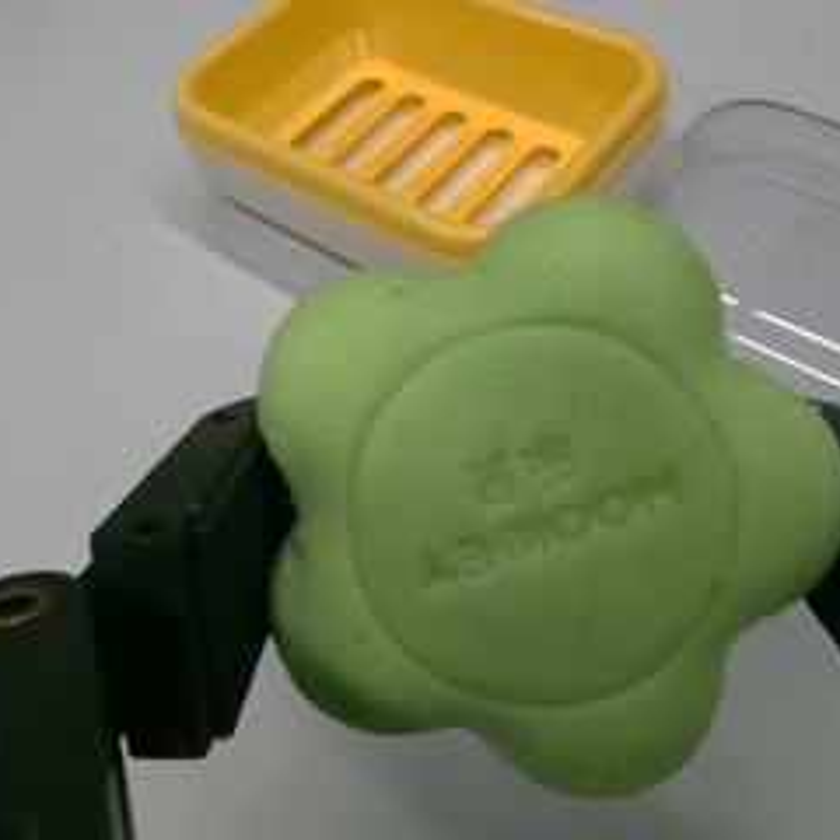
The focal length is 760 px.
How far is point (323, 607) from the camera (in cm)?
7.4
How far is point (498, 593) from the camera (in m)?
0.072
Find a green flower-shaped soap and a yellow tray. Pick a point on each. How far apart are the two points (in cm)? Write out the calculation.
Green flower-shaped soap: pixel (568, 481), depth ≈ 7.1 cm
Yellow tray: pixel (414, 113), depth ≈ 25.0 cm
Difference across the image ≈ 11.0 cm
Depth difference = 25.0 - 7.1 = 17.9 cm
Straight-line distance = sqrt(difference across the image^2 + depth difference^2) = sqrt(11.0^2 + 17.9^2) = 21.0 cm
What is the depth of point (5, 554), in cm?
18.8
